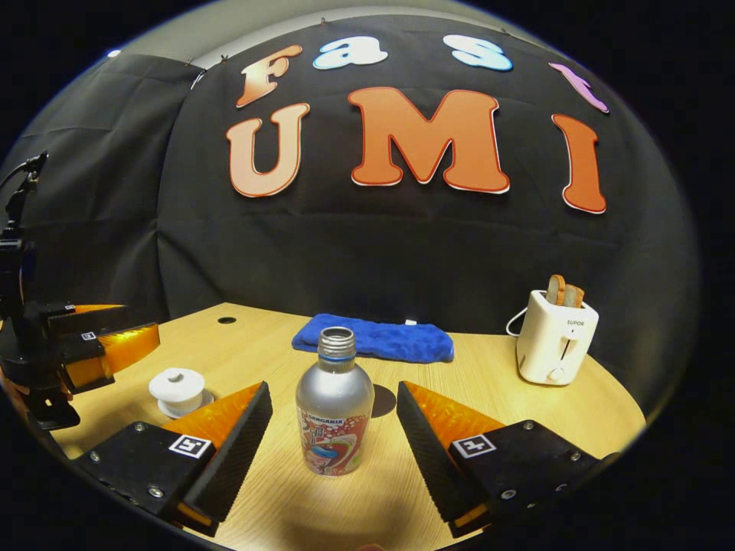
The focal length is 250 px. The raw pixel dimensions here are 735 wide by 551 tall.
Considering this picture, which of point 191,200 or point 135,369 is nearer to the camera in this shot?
point 135,369

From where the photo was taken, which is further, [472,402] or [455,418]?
[472,402]

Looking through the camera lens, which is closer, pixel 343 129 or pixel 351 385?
pixel 351 385

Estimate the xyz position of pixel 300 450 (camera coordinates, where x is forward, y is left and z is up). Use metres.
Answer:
(0.187, 0.062, -0.208)

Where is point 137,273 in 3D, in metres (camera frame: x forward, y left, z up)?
(0.507, 0.703, 0.014)

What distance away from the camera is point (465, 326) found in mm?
512

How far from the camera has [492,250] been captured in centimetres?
45.2

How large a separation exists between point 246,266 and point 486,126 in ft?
2.310

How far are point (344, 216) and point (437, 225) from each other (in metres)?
0.193

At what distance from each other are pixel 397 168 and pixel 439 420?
48.2 cm

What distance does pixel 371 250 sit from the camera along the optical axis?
512 mm

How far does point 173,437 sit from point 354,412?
0.343 feet

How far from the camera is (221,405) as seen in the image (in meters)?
0.095

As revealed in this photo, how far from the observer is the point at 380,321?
0.551m

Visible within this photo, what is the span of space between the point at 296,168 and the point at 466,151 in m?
0.376

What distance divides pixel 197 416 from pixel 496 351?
50.0cm

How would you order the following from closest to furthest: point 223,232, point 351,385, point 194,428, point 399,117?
point 194,428 → point 351,385 → point 399,117 → point 223,232

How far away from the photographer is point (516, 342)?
45.8 cm

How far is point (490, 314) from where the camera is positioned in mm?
492

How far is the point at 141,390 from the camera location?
7.85 inches

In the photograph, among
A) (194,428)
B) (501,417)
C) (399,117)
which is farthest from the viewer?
(399,117)

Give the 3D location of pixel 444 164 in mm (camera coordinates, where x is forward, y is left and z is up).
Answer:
(429, -161, 248)

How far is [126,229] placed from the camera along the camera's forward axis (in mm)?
469
